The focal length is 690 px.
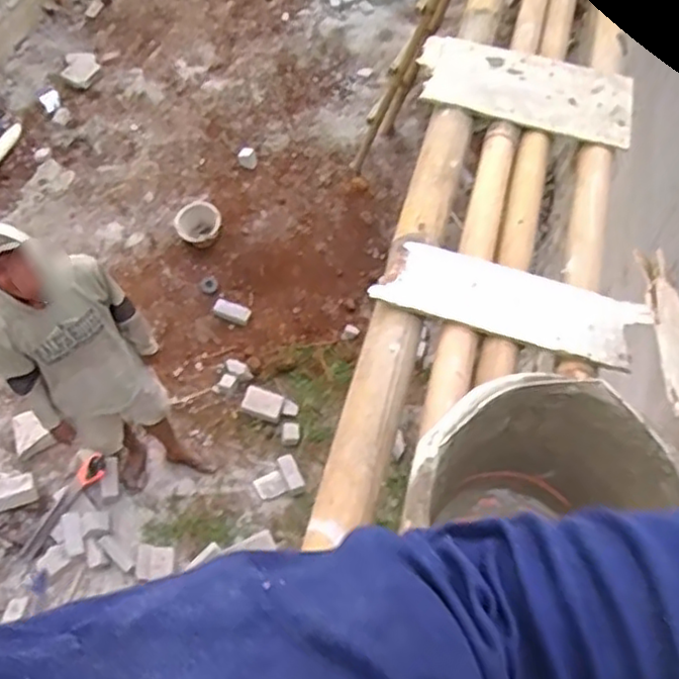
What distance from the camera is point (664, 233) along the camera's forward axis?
1.568 m

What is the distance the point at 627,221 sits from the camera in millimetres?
2075

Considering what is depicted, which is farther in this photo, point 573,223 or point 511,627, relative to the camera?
point 573,223

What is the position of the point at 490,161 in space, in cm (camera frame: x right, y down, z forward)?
(25.2, -29.8, 115.6)

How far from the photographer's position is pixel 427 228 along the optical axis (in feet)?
3.466

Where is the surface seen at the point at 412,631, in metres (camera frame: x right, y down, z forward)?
(0.022, 0.088, 0.209)

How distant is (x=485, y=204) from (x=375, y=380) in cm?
37.5

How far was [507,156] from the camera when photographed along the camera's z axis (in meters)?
1.163

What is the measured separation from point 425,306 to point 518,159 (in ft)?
1.248

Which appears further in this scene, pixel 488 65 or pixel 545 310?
pixel 488 65

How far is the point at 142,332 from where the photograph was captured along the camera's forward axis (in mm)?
2741

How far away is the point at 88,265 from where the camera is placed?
229.0 cm

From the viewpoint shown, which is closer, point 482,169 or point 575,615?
point 575,615

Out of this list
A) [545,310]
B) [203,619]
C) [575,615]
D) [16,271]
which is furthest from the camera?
[16,271]

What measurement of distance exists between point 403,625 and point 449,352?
72.7 centimetres

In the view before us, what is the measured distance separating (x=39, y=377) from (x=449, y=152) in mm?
1932

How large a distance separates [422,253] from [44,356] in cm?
184.2

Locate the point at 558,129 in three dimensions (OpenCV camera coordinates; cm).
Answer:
(38.1, -36.5, 120.6)

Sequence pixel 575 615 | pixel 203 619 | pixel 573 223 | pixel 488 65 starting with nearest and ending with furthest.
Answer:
pixel 203 619, pixel 575 615, pixel 573 223, pixel 488 65

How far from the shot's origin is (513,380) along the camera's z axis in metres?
0.687

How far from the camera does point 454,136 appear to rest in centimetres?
116.7

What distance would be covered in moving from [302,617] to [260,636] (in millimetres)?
12

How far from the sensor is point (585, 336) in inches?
37.73
